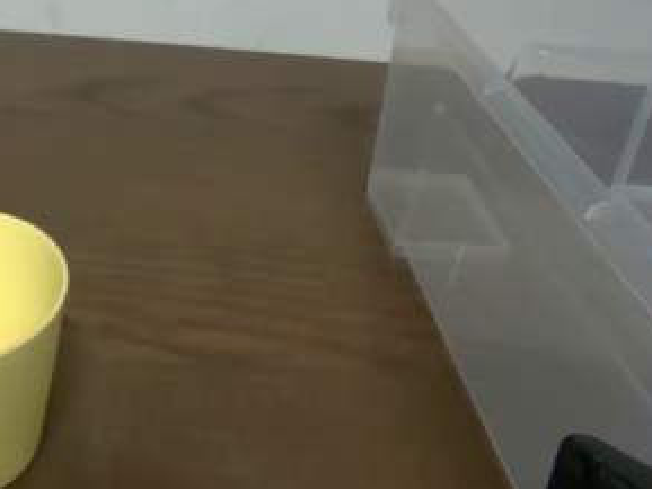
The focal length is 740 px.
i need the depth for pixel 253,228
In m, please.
I'd estimate 0.415 m.
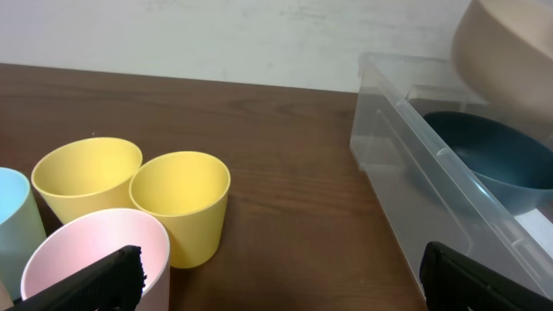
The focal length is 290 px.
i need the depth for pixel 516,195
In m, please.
I'd estimate 0.313 m.
